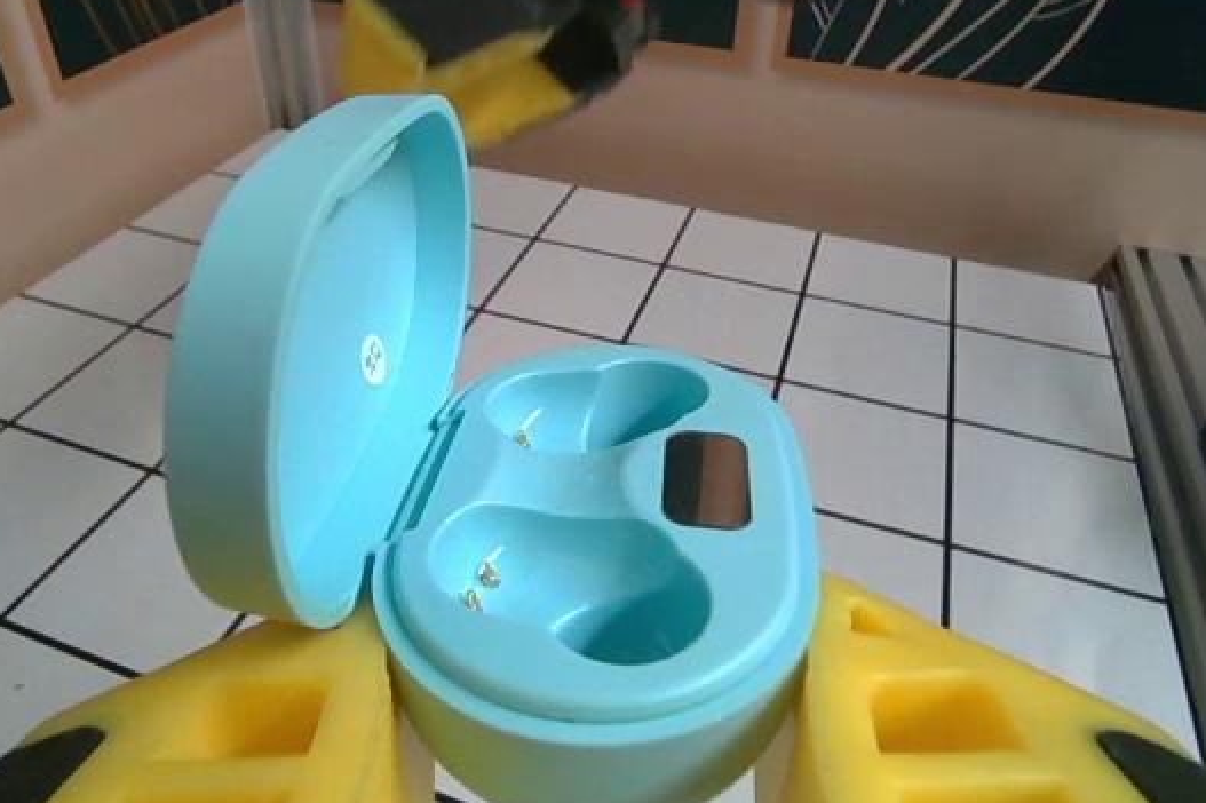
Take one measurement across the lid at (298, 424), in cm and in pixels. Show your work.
Physical size ~ 4.4 cm
Edge pixels: (258, 612), (370, 98)
Apparent size = sqrt((370 - 258)**2 + (612 - 98)**2) = 526 px
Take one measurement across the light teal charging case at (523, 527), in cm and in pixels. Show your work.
Physical size ~ 5.7 cm
Edge pixels: (206, 238), (763, 747)
Apparent size = sqrt((763 - 206)**2 + (747 - 238)**2) = 755 px
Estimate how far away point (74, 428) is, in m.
0.503
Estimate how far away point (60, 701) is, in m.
0.370
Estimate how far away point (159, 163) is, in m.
0.734
